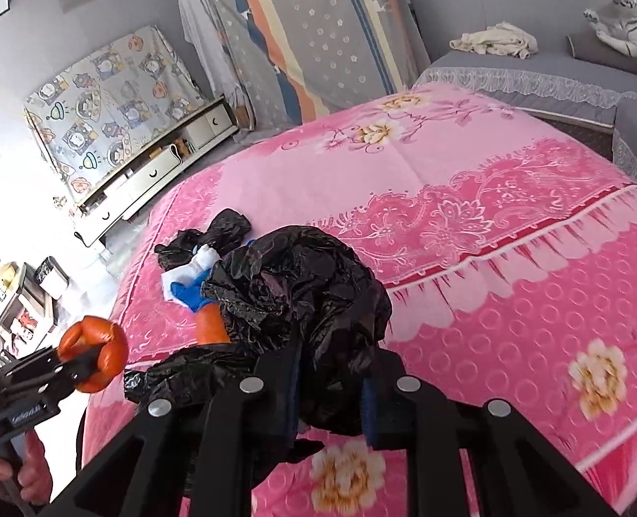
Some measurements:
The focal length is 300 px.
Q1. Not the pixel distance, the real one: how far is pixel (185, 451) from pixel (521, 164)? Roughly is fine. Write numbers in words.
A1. fifteen inches

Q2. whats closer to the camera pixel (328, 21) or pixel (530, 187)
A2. pixel (530, 187)

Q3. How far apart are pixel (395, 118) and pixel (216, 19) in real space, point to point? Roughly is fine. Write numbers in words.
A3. one hundred three inches

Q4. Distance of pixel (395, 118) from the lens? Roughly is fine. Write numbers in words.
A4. nineteen inches

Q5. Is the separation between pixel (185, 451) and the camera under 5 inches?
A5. yes

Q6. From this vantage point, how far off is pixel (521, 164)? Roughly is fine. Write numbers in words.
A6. eleven inches

